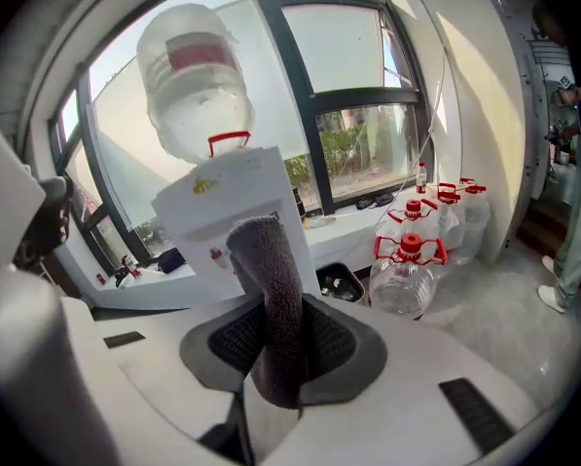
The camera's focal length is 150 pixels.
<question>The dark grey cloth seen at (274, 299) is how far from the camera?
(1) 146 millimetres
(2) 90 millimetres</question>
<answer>2</answer>
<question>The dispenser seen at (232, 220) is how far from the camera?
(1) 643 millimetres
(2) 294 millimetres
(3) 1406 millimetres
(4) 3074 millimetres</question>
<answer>2</answer>
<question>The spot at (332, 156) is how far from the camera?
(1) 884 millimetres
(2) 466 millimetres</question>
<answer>1</answer>
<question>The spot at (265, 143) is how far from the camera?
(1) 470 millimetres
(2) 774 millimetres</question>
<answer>2</answer>
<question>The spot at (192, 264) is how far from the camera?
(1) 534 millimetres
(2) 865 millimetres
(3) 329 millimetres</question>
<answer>3</answer>
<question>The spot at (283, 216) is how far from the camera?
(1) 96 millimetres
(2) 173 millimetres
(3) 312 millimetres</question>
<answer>3</answer>
